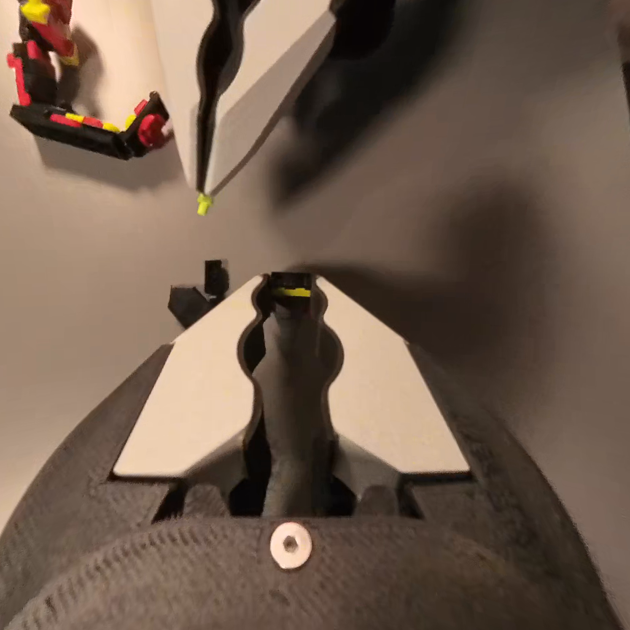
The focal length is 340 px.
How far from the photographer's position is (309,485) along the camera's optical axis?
0.498 feet

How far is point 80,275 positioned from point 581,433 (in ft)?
0.838

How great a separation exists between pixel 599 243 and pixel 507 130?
3.32 inches

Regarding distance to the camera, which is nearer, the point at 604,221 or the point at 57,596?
the point at 57,596

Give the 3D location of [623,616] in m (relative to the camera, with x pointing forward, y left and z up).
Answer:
(0.161, -0.137, -0.135)

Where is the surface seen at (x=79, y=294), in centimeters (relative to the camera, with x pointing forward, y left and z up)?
(15.2, 11.1, 0.9)

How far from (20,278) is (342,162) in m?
0.171

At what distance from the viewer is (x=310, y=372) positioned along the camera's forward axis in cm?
16.2

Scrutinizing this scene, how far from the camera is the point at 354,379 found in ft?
0.279

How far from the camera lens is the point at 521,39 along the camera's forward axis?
0.229m

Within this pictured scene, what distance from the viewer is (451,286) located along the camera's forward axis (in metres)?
0.184

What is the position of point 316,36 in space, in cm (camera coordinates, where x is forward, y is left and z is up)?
(10.2, 0.0, 8.3)

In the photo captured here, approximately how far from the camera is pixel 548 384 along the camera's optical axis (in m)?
0.180

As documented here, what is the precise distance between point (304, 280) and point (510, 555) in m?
0.101

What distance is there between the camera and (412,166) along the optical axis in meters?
0.196

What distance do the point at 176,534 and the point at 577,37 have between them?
346 mm

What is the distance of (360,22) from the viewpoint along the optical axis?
12.6cm

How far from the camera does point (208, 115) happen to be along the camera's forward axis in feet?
0.356

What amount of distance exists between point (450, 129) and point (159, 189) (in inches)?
6.66
